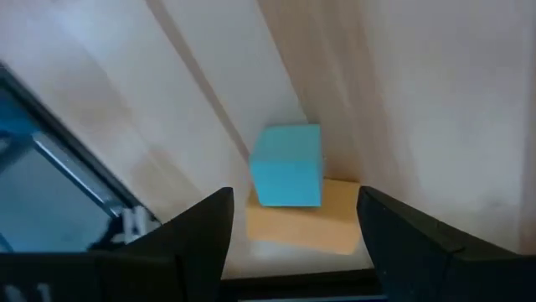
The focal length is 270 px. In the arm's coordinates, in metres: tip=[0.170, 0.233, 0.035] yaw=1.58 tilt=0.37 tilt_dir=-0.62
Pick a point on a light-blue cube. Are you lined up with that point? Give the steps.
Light-blue cube: at (287, 164)
Where the gripper would land: (302, 181)
Gap right in the picture ≈ -0.007 m
Gap up in the picture ≈ 0.007 m
Picture right, in the arm's axes = (cos(yaw), sin(yaw)) = (cos(1.58), sin(1.58)) = (-0.009, 1.000)
Picture up, in the arm's axes = (-sin(yaw), cos(yaw)) = (-1.000, -0.009)
Move = gap right × picture right + gap up × picture up = -0.007 × (-0.009, 1.000) + 0.007 × (-1.000, -0.009) = (-0.007, -0.007) m
New position = tip + move = (0.170, 0.233) + (-0.007, -0.007) = (0.163, 0.226) m
Distance to move = √((-0.007)² + (-0.007)²) = 0.010 m
Lined up (within 0.02 m)? 0.010 < 0.02, so yes
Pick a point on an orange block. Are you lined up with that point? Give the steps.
Orange block: at (306, 222)
Where the gripper would land: (302, 181)
Gap right in the picture ≈ 0.004 m
Gap up in the picture ≈ -0.029 m
Picture right, in the arm's axes = (cos(yaw), sin(yaw)) = (cos(1.58), sin(1.58)) = (-0.009, 1.000)
Picture up, in the arm's axes = (-sin(yaw), cos(yaw)) = (-1.000, -0.009)
Move = gap right × picture right + gap up × picture up = 0.004 × (-0.009, 1.000) + (-0.029) × (-1.000, -0.009) = (0.029, 0.004) m
New position = tip + move = (0.170, 0.233) + (0.029, 0.004) = (0.199, 0.237) m
Distance to move = √(0.029² + 0.004²) = 0.029 m
Lined up (within 0.02 m)? 0.029 ≥ 0.02, so no
